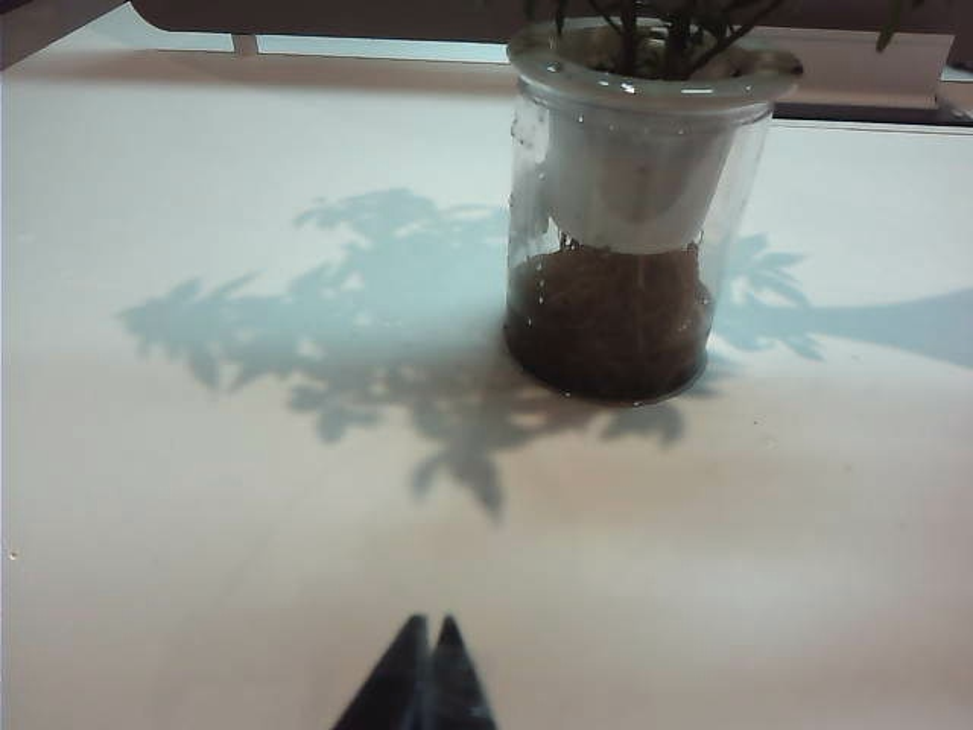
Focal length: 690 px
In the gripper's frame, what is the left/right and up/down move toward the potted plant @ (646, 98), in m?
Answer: right 0.06 m; up 0.05 m
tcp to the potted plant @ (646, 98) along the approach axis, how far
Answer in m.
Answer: approximately 0.18 m
